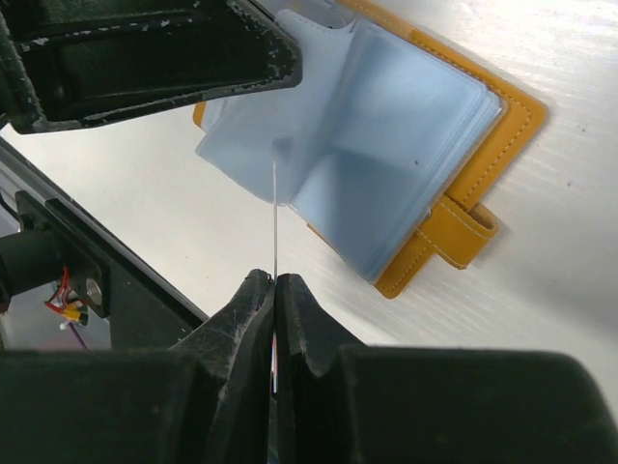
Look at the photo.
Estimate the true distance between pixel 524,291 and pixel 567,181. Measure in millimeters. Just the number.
47

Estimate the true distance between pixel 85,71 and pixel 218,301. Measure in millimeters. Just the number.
207

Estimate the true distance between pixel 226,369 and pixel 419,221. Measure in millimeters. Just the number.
132

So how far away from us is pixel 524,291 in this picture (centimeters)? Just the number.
17.2

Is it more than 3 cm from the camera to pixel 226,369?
yes

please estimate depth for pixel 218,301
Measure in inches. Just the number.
11.8

